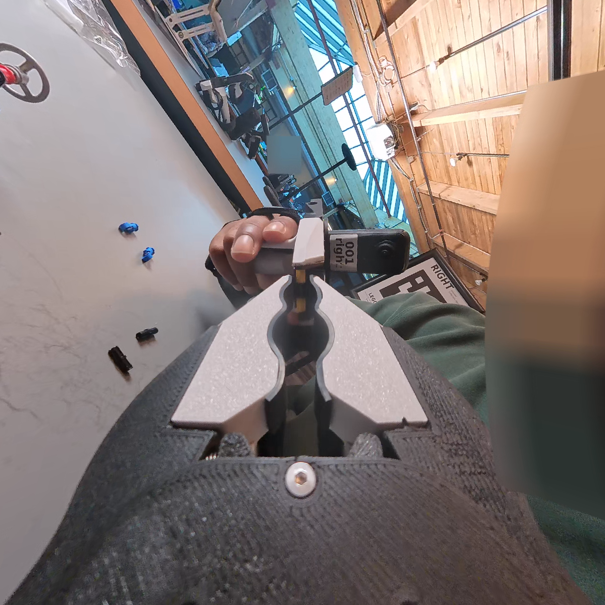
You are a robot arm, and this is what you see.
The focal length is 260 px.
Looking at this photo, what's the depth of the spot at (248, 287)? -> 23.3 cm.
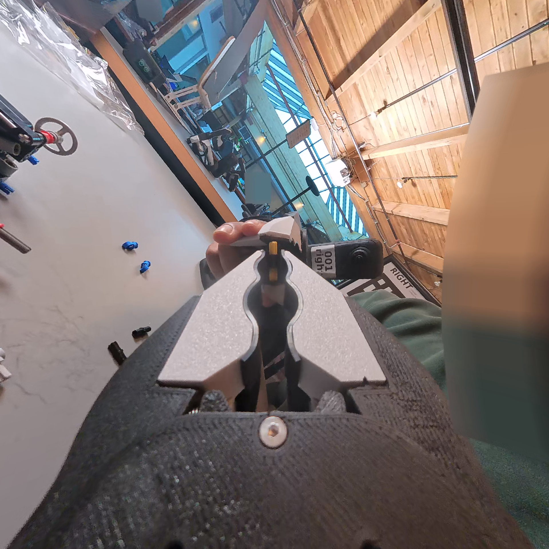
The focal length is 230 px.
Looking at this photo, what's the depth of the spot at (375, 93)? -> 371.9 cm.
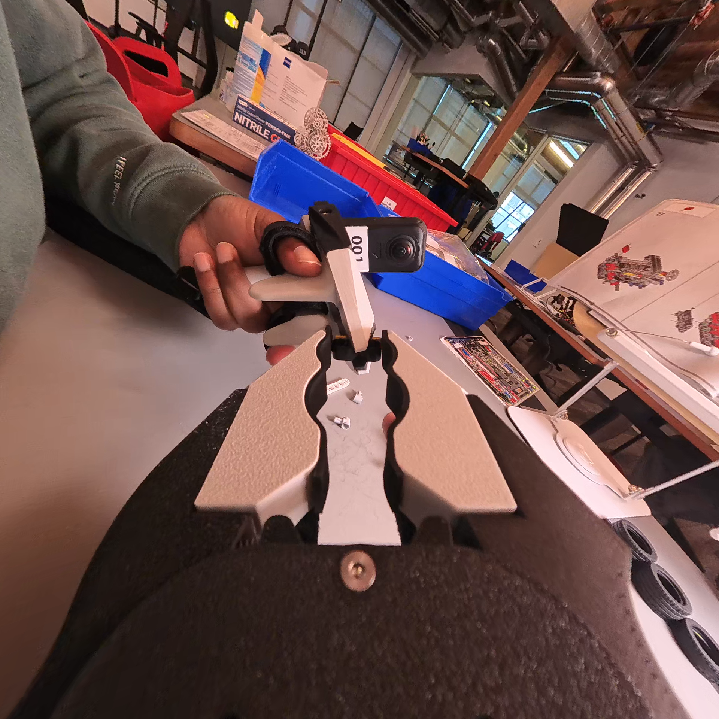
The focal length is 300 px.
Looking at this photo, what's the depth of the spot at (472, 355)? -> 55.9 cm.
